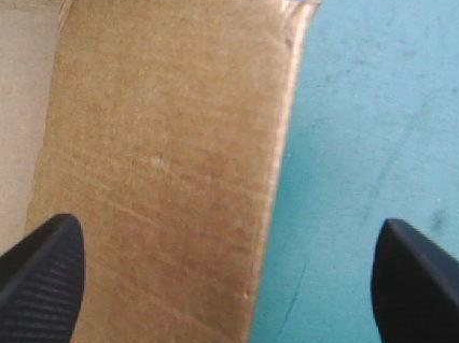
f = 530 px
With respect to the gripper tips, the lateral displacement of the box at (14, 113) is 93 mm to the left.
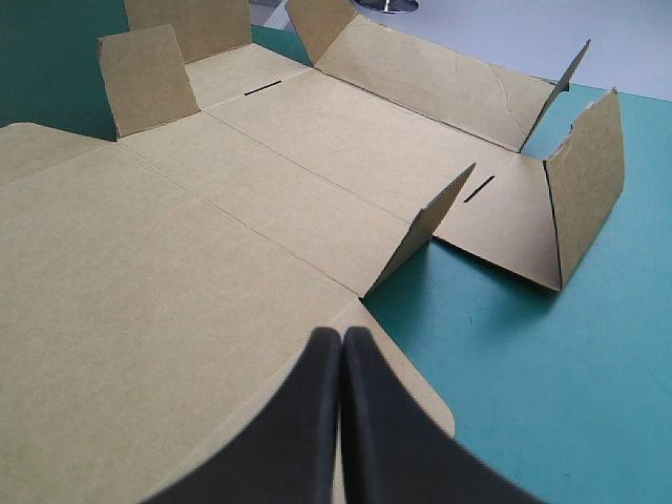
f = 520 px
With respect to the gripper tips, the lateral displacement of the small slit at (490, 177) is 145 mm to the right.
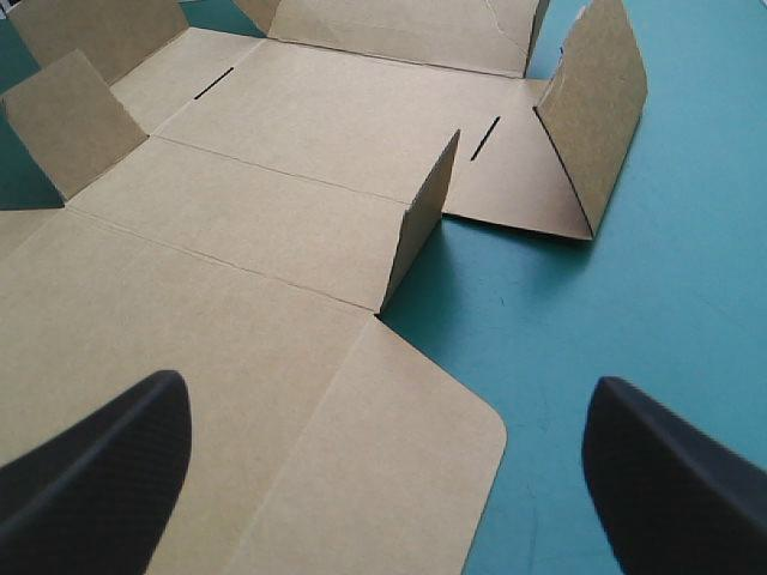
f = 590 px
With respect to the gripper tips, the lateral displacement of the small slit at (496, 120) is 90 mm to the right.
